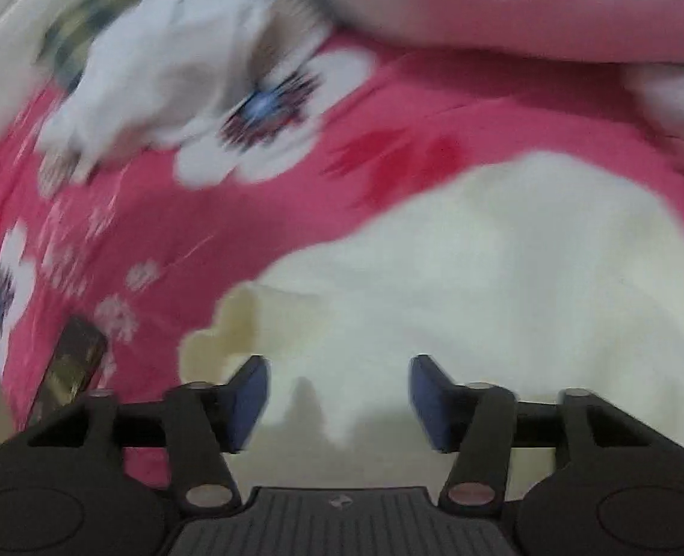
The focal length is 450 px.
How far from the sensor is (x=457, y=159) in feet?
1.103

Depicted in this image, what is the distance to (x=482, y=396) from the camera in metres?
0.098

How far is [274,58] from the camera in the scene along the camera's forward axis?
1.493 feet

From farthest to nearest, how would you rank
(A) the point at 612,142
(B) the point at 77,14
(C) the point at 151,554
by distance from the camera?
(B) the point at 77,14 > (A) the point at 612,142 > (C) the point at 151,554

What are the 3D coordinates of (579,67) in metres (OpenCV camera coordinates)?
(0.213, -0.187, 0.328)

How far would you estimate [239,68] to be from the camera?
1.472 feet

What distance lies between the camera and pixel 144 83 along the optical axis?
44.5 cm

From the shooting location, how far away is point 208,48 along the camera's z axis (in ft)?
1.374

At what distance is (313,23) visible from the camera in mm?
448

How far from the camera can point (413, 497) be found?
0.062 metres

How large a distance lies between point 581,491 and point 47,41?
1.021 metres

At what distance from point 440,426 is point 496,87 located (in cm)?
33.7

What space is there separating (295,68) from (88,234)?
0.299 metres

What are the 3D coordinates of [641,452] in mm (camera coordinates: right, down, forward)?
(54, 32, 63)

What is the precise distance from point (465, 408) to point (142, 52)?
0.497 metres

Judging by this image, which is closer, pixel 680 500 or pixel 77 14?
pixel 680 500

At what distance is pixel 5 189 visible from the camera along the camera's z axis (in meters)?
0.599

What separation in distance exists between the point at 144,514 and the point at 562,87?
40.1cm

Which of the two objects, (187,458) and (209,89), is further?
(209,89)

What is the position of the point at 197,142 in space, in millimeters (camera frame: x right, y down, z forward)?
(-155, -144, 446)

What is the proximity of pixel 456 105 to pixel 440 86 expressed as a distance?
0.028m

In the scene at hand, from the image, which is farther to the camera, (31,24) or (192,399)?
(31,24)

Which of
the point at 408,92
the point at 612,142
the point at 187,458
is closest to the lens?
the point at 187,458
